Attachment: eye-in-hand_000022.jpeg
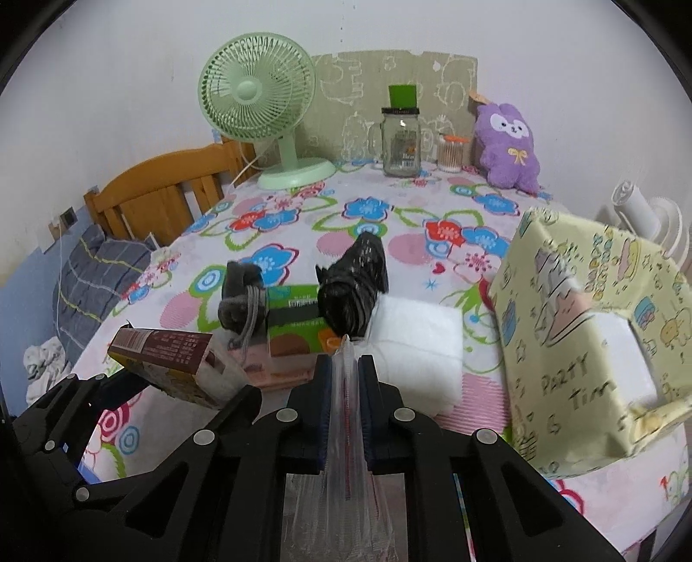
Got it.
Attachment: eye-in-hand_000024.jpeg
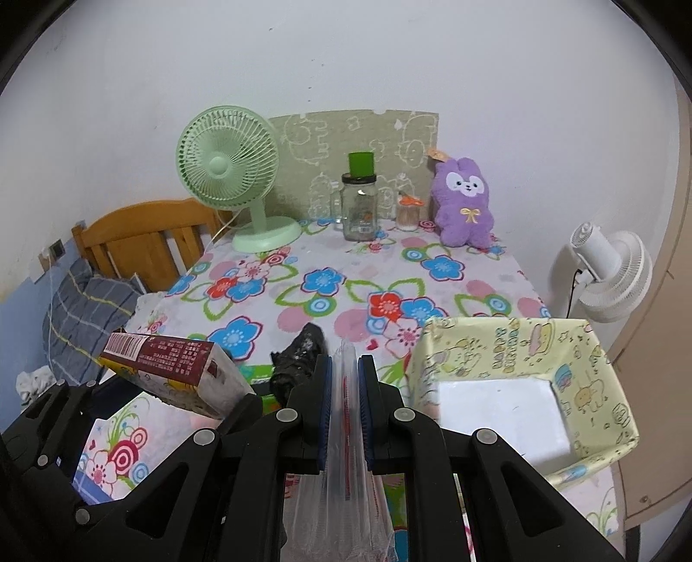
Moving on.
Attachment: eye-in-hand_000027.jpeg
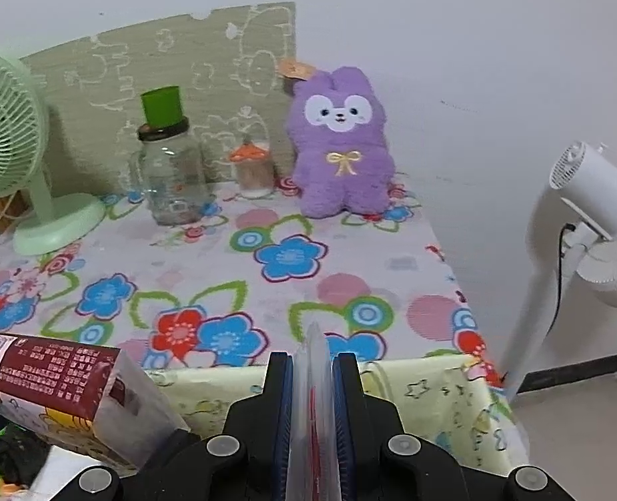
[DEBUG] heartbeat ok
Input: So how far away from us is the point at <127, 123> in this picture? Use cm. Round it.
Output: Roughly 61 centimeters
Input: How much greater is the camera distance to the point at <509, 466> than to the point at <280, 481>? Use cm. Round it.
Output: Roughly 8 centimeters
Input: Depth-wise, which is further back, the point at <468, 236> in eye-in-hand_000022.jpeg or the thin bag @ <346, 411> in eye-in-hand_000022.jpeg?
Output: The point at <468, 236> in eye-in-hand_000022.jpeg
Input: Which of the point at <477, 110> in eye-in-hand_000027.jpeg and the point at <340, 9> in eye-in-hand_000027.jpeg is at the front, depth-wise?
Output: The point at <340, 9> in eye-in-hand_000027.jpeg
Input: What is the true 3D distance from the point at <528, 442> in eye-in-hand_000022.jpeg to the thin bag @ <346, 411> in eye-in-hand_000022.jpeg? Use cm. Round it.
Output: Roughly 10 centimeters
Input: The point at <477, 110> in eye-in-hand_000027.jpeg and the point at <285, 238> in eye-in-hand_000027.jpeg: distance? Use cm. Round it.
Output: Roughly 39 centimeters
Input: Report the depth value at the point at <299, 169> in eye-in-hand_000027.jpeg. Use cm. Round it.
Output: Roughly 55 centimeters
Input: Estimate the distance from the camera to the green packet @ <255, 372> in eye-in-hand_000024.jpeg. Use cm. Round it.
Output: Roughly 27 centimeters
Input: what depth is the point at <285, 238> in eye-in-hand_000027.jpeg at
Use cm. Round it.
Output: Roughly 51 centimeters
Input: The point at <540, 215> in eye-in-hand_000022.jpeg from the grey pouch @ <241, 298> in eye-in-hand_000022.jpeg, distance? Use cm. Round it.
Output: Roughly 23 centimeters
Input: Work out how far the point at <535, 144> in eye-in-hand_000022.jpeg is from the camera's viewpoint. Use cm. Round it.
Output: Roughly 44 centimeters
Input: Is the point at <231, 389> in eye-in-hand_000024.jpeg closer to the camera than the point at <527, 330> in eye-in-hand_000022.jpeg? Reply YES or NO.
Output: YES
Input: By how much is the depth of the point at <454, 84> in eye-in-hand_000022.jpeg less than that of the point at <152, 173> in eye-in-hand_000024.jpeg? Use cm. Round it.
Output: 21 centimeters
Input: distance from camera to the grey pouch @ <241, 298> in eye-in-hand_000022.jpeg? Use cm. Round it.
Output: Roughly 20 centimeters
